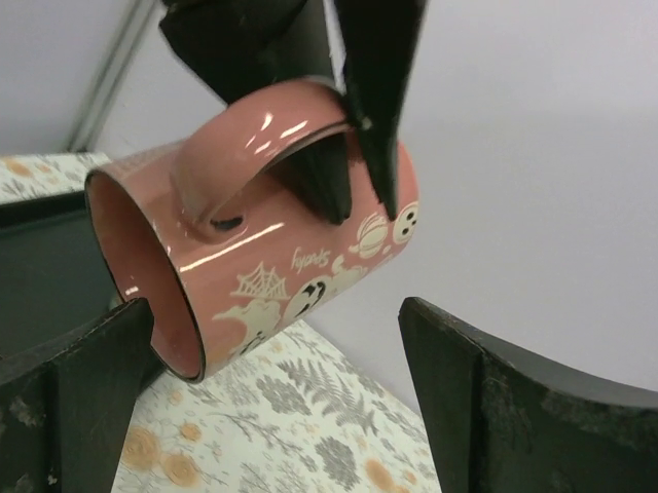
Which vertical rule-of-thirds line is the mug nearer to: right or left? Left
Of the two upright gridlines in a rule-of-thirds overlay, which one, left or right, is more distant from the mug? Right
